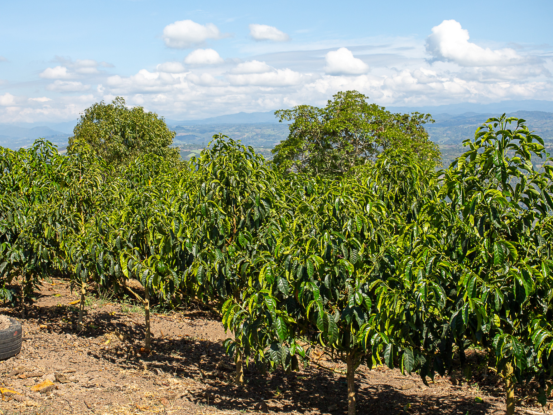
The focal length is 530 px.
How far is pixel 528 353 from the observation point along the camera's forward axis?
5.49 meters

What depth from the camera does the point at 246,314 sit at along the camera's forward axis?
22.5 ft

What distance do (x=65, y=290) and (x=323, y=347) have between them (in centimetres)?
968

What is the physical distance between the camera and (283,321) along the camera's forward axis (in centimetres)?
645

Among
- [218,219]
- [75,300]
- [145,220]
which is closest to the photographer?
[218,219]

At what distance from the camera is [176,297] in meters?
9.49

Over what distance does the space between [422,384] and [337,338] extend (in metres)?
4.64

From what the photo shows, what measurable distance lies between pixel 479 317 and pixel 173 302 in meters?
6.18

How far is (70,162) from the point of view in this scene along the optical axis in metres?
12.2

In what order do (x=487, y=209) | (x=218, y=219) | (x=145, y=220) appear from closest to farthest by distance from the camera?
(x=487, y=209) < (x=218, y=219) < (x=145, y=220)

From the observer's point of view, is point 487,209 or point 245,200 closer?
point 487,209

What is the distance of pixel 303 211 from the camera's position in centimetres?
763

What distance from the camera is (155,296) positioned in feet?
49.3

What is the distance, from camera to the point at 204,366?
1057cm

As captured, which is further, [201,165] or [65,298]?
[65,298]

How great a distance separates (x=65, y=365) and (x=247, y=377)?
3327 millimetres

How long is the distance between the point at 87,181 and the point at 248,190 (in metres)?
5.36

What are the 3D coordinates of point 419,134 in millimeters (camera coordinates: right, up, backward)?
(7511, 3826, -27335)

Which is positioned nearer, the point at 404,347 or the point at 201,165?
the point at 404,347

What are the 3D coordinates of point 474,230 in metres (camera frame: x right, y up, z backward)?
(2.08, -0.24, -5.54)

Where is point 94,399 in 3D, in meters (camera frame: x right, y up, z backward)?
(-2.83, -2.97, -8.38)

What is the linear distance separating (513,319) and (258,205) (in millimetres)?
3761

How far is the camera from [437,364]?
6091mm
